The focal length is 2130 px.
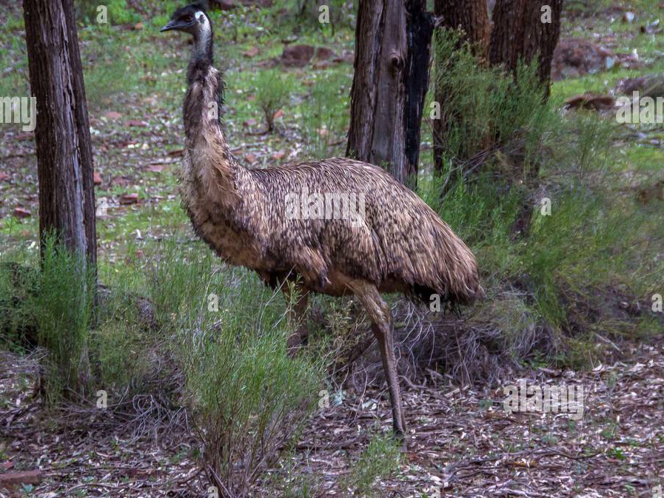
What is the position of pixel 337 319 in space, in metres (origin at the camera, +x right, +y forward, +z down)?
(0.03, 11.79, 0.39)

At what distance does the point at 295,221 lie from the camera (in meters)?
11.3

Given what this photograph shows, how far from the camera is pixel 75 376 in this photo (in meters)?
12.3

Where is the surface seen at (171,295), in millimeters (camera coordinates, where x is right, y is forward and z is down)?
(-924, 12271, 268)

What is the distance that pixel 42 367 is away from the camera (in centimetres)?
1212

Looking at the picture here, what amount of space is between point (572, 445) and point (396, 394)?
38.9 inches

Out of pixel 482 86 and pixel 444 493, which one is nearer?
pixel 444 493

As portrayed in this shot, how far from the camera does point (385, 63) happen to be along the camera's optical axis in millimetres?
14013

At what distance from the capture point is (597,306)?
14.7m

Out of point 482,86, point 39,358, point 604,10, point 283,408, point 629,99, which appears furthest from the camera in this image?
point 604,10

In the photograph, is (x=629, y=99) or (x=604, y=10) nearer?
(x=629, y=99)

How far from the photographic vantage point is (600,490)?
10.3m

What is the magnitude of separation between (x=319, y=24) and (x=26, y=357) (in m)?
19.1

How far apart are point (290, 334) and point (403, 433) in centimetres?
102

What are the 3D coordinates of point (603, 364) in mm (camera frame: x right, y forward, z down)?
(1775, 13954, 755)

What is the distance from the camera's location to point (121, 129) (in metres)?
24.4

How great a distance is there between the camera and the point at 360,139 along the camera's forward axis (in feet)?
46.8

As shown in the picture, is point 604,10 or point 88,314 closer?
point 88,314

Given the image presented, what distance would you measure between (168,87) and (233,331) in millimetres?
17285

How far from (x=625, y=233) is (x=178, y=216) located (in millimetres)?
4886

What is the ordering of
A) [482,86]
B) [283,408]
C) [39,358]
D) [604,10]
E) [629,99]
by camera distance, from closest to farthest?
[283,408], [39,358], [482,86], [629,99], [604,10]

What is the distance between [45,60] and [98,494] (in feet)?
9.32

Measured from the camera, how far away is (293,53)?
28.3m
